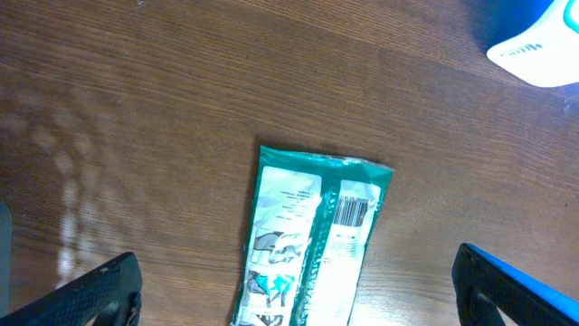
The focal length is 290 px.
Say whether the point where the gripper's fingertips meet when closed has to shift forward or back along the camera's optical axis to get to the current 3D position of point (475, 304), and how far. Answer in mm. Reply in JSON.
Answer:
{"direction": "back", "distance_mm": 21}

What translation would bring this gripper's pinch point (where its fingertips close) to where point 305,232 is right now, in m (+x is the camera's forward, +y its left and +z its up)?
(0.207, -0.016, -0.036)

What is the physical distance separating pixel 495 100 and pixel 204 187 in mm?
329

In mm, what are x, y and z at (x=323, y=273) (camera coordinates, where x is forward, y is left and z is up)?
(318, -35, -118)

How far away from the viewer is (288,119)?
29.8 cm

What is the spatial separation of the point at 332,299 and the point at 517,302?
28.9 cm

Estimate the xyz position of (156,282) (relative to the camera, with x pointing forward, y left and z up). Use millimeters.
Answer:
(311, 144, -126)

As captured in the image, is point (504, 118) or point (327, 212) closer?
point (327, 212)

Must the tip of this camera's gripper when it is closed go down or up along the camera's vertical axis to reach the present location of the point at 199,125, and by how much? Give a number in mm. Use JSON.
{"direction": "up", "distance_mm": 72}

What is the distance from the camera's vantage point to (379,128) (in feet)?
1.025

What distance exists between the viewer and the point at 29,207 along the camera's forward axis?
28.1 cm

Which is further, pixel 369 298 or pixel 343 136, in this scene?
pixel 369 298

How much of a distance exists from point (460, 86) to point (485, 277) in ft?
0.983

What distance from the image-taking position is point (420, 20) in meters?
0.298

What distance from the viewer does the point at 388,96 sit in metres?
0.308

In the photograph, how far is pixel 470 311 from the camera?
3.21 inches

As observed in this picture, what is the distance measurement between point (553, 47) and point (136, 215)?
0.423 meters

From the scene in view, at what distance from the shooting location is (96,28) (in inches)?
10.34

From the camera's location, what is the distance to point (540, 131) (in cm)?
33.7

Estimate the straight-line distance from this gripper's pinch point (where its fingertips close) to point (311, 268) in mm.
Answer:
233

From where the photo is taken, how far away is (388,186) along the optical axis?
324 mm

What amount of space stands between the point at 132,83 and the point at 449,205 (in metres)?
0.360

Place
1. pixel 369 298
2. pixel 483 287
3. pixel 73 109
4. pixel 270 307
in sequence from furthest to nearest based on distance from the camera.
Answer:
pixel 369 298
pixel 270 307
pixel 73 109
pixel 483 287

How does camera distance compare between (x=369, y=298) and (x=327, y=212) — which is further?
(x=369, y=298)

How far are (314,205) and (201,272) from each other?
0.142 metres

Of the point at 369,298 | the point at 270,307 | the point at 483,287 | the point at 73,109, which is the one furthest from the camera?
the point at 369,298

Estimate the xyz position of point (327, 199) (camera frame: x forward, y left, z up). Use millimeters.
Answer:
(299, -37, -36)
